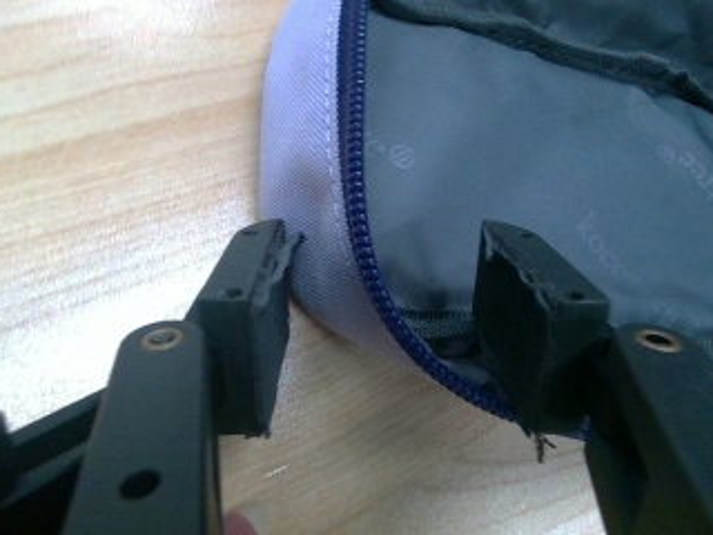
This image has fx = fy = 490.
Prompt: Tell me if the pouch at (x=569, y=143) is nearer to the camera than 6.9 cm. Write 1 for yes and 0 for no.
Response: 0

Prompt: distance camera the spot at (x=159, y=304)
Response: Around 10 cm.

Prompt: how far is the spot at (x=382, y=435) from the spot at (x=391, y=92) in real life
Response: Around 8 cm.

